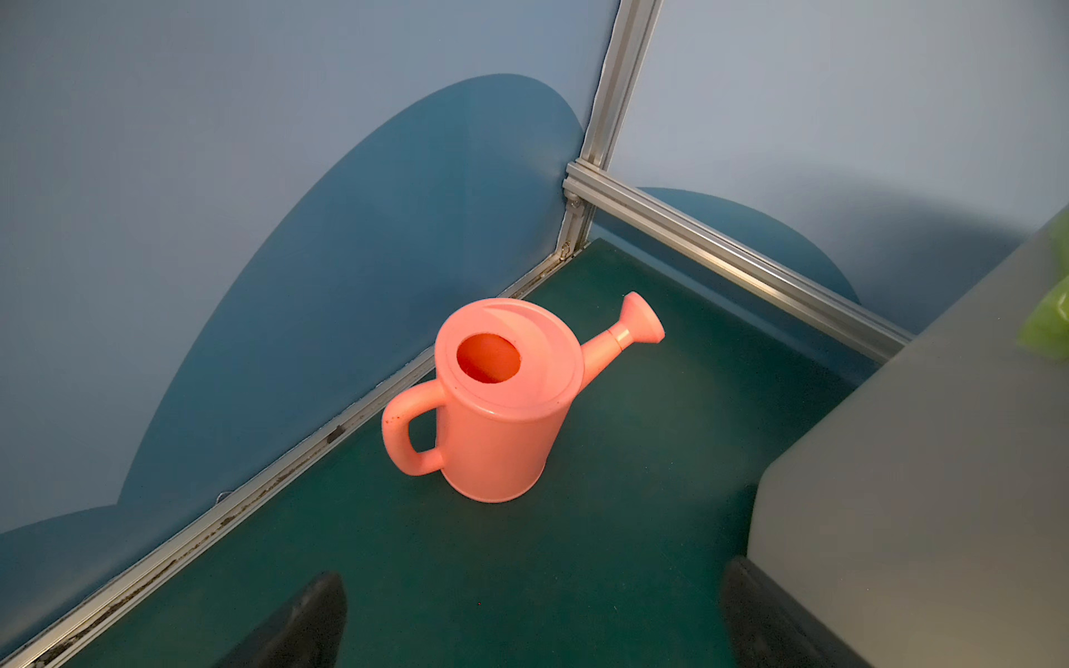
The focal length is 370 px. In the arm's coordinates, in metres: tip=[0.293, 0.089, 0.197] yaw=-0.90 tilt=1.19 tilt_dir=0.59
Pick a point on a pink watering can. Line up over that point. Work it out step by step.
Pink watering can: pixel (514, 363)
Where the gripper would land: (461, 664)
Offset right in the picture ≈ 0.011 m
Offset up in the picture ≈ 0.137 m
Picture right, in the arm's axes = (cos(yaw), sin(yaw)) = (cos(-0.90), sin(-0.90)) = (0.622, -0.783)
Picture up, in the arm's axes = (-sin(yaw), cos(yaw)) = (0.783, 0.622)
Move = offset right · picture right + offset up · picture up = 0.011 · (0.622, -0.783) + 0.137 · (0.783, 0.622) = (0.114, 0.077) m
New position = tip + move = (0.293, 0.089) + (0.114, 0.077) = (0.407, 0.166) m
Distance to move = √(0.114² + 0.077²) = 0.138 m
Already lined up (within 0.02 m)? 0.138 ≥ 0.02, so no
